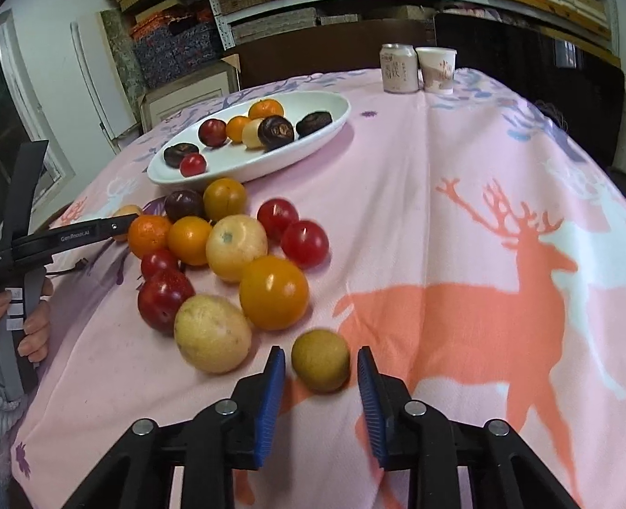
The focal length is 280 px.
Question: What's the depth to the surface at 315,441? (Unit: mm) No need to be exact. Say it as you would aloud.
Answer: One hundred three millimetres

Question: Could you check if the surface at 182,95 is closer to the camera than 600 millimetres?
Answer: No

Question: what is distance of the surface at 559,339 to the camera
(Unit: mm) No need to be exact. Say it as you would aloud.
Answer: One hundred six millimetres

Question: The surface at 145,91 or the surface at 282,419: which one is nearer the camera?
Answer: The surface at 282,419

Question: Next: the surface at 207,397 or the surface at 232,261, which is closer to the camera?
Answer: The surface at 207,397

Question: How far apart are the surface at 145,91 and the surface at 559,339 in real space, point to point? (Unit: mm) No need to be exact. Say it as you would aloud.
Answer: One thousand nine hundred forty-five millimetres

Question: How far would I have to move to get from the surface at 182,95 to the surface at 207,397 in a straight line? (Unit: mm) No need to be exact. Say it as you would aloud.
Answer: One thousand five hundred millimetres

